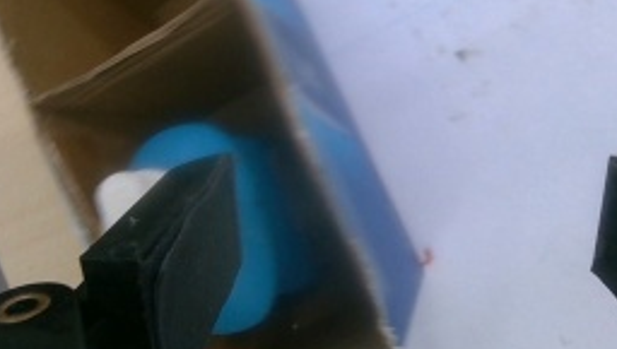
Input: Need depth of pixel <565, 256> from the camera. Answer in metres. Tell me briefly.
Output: Estimated at 0.321 m.
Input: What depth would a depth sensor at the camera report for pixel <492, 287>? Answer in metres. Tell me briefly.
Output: 0.332 m from the camera.
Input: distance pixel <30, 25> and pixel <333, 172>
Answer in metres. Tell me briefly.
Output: It comes to 0.148 m.
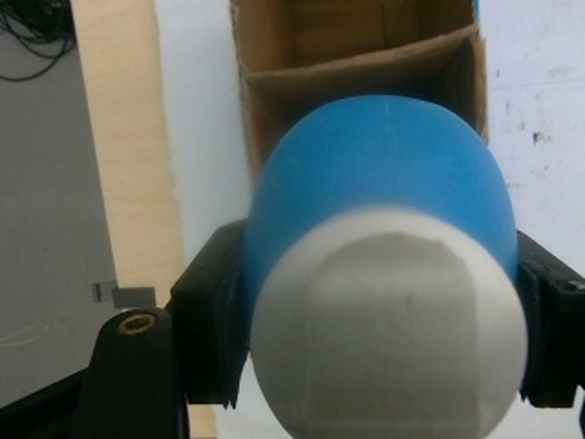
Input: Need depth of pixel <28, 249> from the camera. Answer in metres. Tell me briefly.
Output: Estimated at 1.132 m.
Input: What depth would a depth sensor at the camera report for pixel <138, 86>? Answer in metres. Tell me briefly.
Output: 0.364 m from the camera.
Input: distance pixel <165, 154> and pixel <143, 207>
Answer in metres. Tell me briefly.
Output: It comes to 0.054 m.
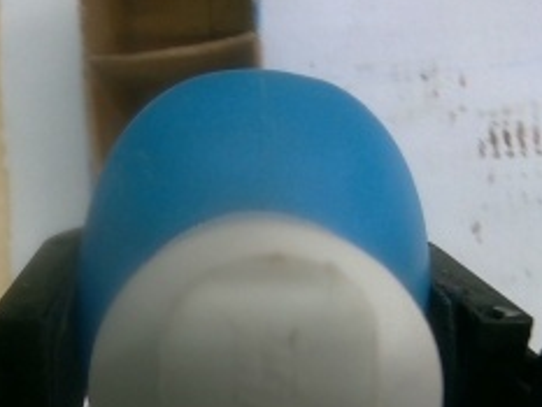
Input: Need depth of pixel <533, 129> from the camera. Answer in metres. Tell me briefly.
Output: Estimated at 0.467 m.
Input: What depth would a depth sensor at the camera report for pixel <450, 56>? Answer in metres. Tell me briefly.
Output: 0.457 m from the camera.
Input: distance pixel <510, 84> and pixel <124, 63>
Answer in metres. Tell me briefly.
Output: It comes to 0.338 m.
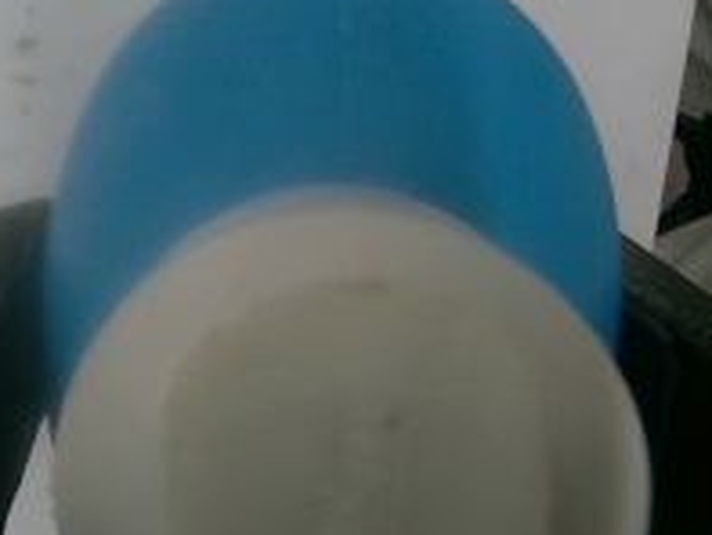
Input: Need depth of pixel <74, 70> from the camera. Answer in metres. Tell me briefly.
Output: Estimated at 0.212 m.
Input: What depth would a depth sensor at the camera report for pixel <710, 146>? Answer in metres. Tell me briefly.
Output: 0.504 m from the camera.
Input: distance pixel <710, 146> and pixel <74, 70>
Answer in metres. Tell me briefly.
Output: It comes to 0.408 m.
